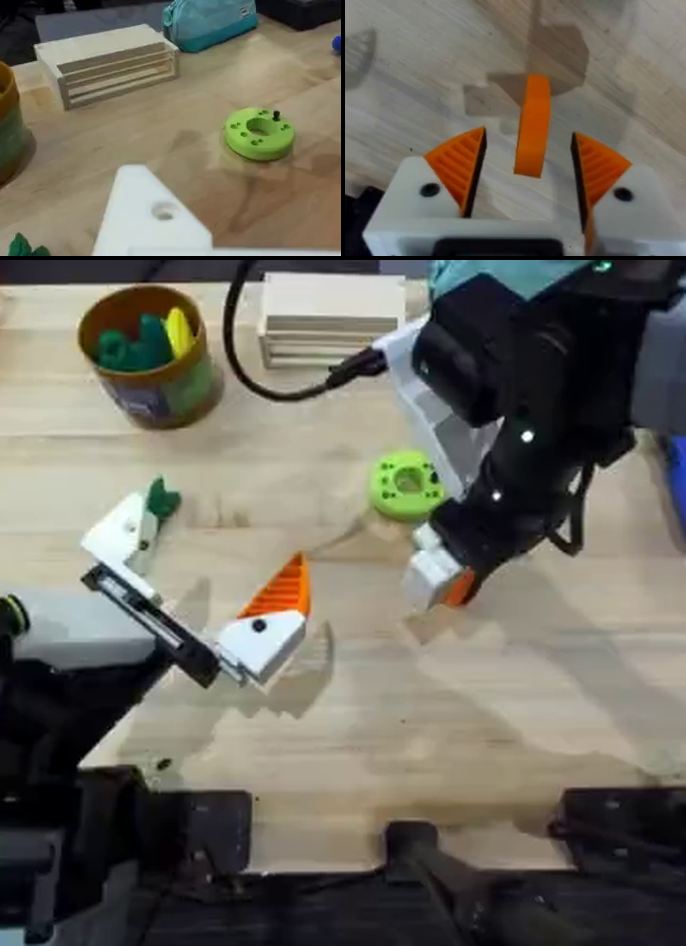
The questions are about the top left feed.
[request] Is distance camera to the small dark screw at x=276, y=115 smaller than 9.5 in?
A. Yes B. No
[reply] B. No
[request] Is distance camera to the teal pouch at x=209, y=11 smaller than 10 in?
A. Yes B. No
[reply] B. No
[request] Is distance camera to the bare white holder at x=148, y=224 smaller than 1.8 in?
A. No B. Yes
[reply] A. No
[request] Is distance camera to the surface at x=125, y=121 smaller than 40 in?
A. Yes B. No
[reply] A. Yes
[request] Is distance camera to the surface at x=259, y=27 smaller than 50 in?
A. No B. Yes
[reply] B. Yes
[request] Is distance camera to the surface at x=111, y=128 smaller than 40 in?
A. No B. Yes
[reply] B. Yes
